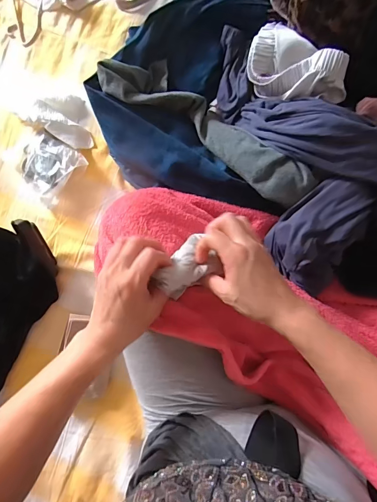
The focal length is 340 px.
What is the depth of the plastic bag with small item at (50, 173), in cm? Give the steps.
Edge pixels: (81, 153), (41, 201)
Actual size ~ 10.7 cm
Size in the image = sqrt((81 - 41)**2 + (201 - 153)**2) = 62 px
Distance from the camera = focal length * actual size / size in the image = 340 * 10.7 / 62 = 58.7 cm
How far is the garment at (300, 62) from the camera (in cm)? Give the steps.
Edge pixels: (246, 63), (348, 63)
Actual size ~ 13.9 cm
Size in the image = 348 - 246 = 102 px
Distance from the camera = focal length * actual size / size in the image = 340 * 13.9 / 102 = 46.3 cm
